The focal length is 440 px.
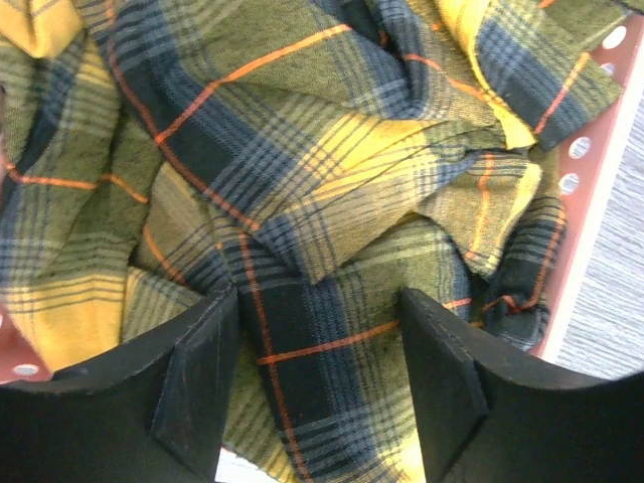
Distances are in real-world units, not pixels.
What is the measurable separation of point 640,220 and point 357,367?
228mm

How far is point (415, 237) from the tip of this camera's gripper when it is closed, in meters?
0.038

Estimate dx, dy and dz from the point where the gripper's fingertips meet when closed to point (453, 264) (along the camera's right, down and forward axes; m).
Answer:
(0.049, -0.011, 0.010)

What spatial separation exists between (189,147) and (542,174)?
0.132 m

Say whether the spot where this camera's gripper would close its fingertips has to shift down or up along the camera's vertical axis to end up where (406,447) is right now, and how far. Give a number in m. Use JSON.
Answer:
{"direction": "down", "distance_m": 0.023}

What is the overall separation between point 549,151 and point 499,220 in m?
0.037

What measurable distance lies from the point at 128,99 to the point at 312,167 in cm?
6.4

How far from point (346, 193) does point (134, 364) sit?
8.3 cm

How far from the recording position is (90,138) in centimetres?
15.2

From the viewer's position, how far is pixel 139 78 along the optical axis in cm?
13.7

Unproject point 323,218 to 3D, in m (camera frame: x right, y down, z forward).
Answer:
(0.001, -0.007, 0.134)

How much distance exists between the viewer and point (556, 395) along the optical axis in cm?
3.8

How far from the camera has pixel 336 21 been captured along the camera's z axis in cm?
13.3

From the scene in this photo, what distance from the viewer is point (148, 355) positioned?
0.253 feet

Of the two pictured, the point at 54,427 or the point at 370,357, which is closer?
the point at 54,427

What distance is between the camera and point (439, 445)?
63 mm

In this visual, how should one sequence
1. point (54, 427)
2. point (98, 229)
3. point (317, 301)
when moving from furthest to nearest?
point (98, 229) → point (317, 301) → point (54, 427)

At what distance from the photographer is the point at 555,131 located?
155 mm

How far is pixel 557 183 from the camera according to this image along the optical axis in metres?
0.166

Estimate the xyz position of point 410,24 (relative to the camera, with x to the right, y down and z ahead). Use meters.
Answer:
(0.028, -0.070, 0.139)

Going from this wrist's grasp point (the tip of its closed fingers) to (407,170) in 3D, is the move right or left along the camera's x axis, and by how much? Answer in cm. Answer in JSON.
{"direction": "right", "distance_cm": 2.8}

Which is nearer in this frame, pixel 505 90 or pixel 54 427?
pixel 54 427

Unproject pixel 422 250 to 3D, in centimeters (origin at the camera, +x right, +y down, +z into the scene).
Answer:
(3.5, 0.3, 15.1)

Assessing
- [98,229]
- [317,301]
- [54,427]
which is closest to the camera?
[54,427]

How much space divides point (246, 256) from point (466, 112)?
88mm

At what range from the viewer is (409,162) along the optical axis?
0.463 ft
